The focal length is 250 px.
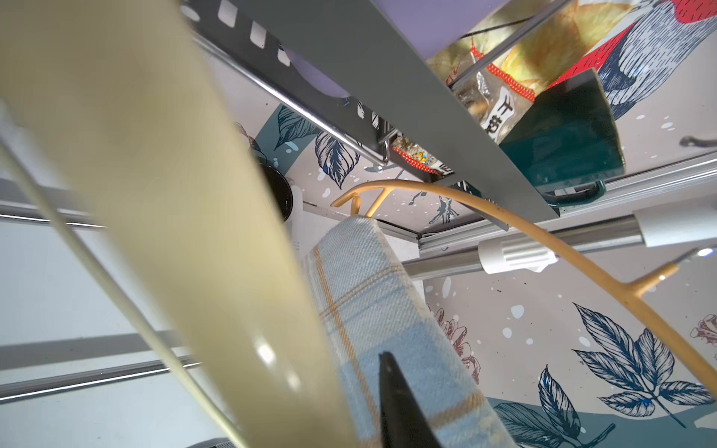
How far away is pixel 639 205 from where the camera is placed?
54.6cm

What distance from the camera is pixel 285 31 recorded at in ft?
0.311

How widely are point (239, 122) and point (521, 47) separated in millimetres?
371

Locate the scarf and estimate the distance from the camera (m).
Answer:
[380, 310], 0.175 m

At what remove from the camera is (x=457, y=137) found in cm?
15.2

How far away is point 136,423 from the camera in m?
0.298

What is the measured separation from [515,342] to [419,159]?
2.288ft

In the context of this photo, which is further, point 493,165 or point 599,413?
point 599,413

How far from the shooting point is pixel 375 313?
175 mm

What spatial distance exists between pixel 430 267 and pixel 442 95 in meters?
0.174

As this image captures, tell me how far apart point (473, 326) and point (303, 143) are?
68.1 cm

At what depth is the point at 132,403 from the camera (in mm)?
300

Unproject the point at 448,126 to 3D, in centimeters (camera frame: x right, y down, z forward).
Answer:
(5.3, -4.9, 14.2)

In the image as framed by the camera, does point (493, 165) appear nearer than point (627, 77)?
Yes

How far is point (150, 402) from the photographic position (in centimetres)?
31.1

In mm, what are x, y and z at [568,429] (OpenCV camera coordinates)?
(476, 437, 556)

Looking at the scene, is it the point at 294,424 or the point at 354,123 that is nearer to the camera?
the point at 294,424

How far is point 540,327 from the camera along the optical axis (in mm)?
628
